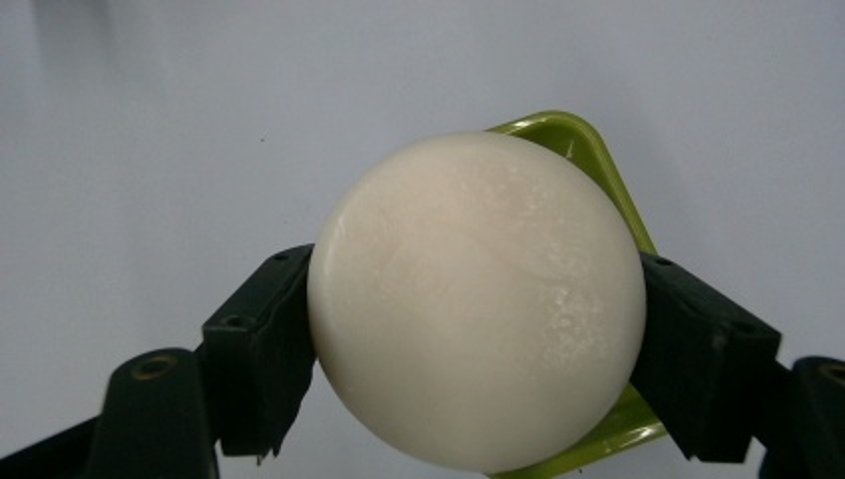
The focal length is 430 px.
### If the robot shifts sideways to the camera's left, does it go away from or toward the green soap dish @ <555, 130>?
A) away from
B) toward
A

### If the camera swivels sideways, in which direction, right or left, is the green soap dish @ <555, 130> lost before it is ever centred?
A) left
B) right
A

